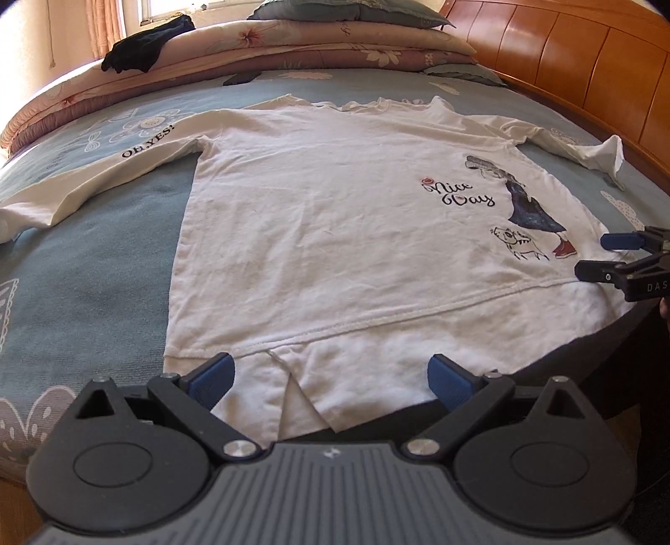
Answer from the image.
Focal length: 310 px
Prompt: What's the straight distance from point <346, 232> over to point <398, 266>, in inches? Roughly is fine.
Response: 2in

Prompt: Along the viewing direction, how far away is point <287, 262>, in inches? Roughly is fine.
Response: 8in

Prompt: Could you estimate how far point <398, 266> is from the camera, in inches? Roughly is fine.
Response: 8in

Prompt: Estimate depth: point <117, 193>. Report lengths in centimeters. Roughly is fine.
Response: 29cm

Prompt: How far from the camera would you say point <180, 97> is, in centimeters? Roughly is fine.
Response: 60cm

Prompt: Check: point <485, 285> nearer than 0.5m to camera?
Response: yes

